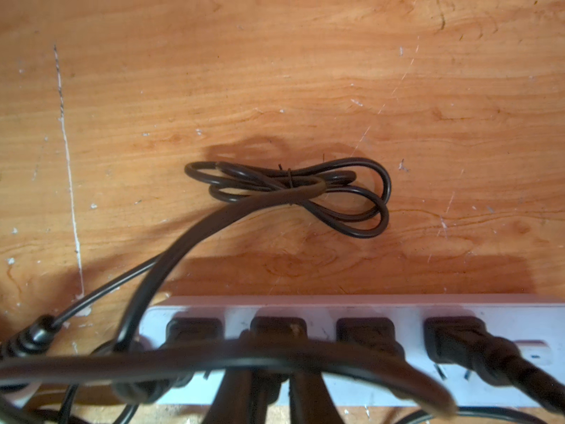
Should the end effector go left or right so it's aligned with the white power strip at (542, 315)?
right
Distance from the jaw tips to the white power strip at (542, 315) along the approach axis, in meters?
0.020
